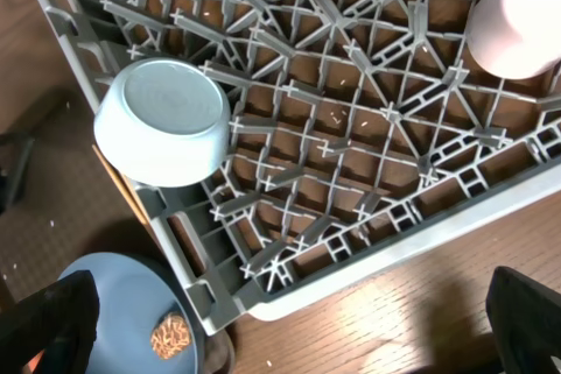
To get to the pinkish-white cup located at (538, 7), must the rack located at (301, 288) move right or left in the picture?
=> right
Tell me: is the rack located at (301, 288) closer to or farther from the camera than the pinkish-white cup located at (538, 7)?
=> farther
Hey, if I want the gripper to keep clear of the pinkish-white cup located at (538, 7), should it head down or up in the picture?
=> down
